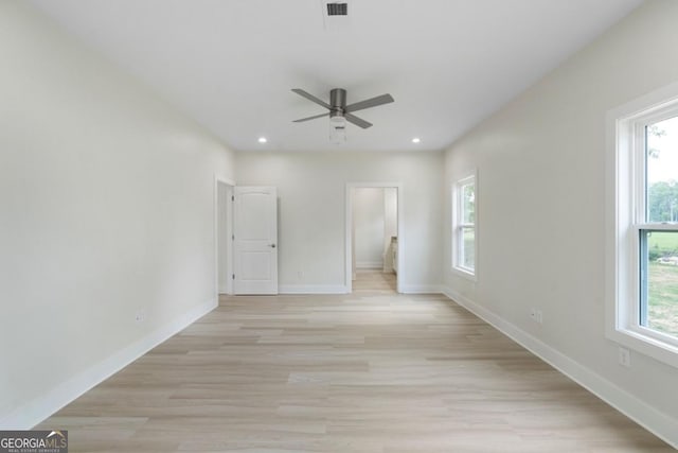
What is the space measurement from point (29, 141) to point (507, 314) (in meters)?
4.39

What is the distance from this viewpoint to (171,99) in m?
3.53

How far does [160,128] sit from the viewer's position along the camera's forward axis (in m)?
3.46

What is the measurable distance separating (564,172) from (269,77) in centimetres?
267

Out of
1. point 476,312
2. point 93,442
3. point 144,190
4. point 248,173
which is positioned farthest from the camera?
point 248,173

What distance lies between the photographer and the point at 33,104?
2.03 metres

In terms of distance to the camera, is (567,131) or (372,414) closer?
(372,414)

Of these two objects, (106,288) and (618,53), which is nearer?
(618,53)

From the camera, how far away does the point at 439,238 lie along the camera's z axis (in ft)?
19.7

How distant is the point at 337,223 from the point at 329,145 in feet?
4.50

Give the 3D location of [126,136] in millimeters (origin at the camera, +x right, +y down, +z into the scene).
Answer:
(-1889, -801, 2924)

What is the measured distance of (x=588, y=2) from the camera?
1994 mm

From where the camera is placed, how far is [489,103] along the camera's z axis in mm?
3650

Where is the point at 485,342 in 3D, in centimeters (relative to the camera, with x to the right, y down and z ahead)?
(154, 122, 346)

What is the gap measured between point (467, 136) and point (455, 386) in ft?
11.8

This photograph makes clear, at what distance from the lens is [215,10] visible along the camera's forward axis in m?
2.06

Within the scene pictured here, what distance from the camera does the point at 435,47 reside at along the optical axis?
2488 millimetres

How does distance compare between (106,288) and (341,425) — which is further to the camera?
(106,288)

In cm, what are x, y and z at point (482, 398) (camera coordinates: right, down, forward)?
(102, 122, 234)

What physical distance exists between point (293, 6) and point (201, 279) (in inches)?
142

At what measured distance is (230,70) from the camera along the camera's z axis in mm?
2855

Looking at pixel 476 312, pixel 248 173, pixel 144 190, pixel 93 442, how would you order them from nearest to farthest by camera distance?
pixel 93 442 < pixel 144 190 < pixel 476 312 < pixel 248 173

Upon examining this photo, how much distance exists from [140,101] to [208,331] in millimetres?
2553
